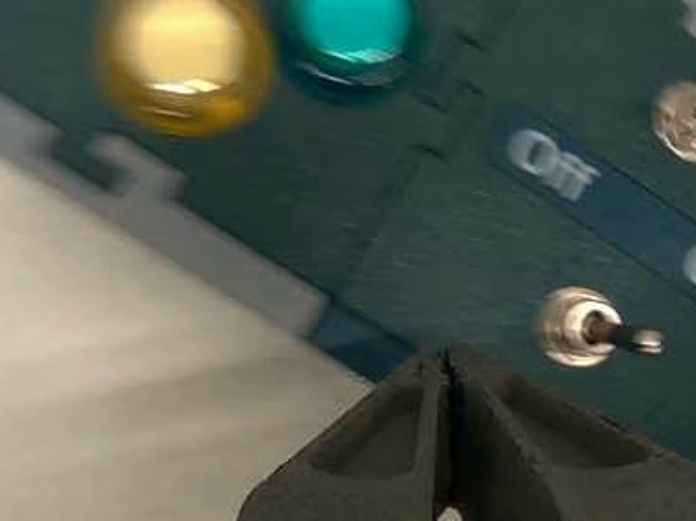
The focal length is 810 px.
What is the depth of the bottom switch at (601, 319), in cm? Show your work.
Actual span ≈ 1.5 cm
Endpoints: (601, 294), (601, 361)
Span in the image = 361 - 294 = 67 px
Depth = focal length × actual span / span in the image = 810 × 1.5 / 67 = 18.1 cm
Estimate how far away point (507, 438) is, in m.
0.096
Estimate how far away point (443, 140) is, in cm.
17.2
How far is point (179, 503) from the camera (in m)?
0.158
